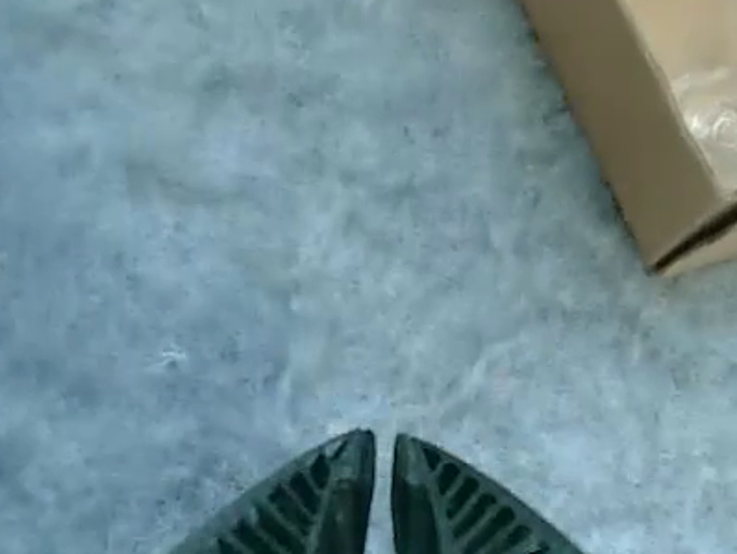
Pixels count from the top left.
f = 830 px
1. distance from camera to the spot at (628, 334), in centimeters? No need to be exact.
18 centimeters
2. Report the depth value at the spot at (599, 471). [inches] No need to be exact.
7 inches
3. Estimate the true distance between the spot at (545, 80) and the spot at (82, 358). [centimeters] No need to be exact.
12 centimeters
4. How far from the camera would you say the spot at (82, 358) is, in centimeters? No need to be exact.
17 centimeters
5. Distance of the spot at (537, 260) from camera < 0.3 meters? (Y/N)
Y
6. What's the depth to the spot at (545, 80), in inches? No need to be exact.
8 inches
